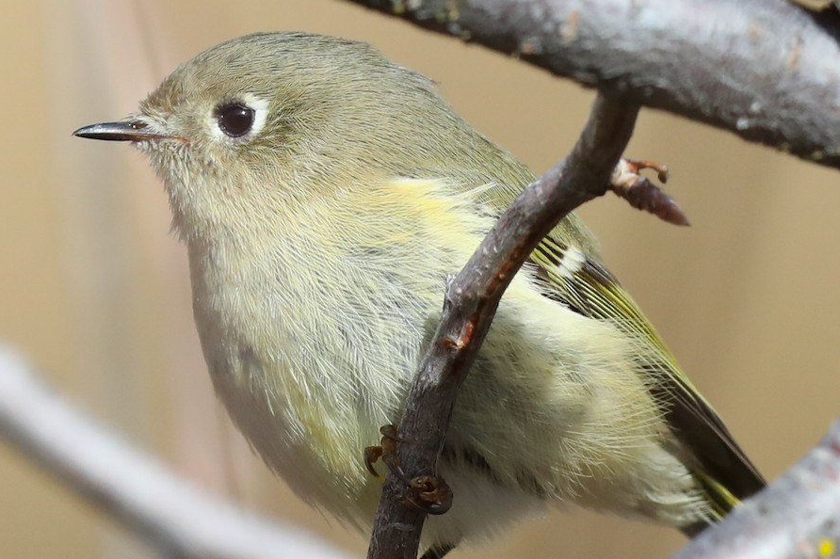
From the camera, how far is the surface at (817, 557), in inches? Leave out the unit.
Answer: 6.1
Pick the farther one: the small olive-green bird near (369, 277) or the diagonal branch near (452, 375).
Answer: small olive-green bird
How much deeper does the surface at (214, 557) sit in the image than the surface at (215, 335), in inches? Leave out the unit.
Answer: 1.3
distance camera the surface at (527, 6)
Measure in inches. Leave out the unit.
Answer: 6.1
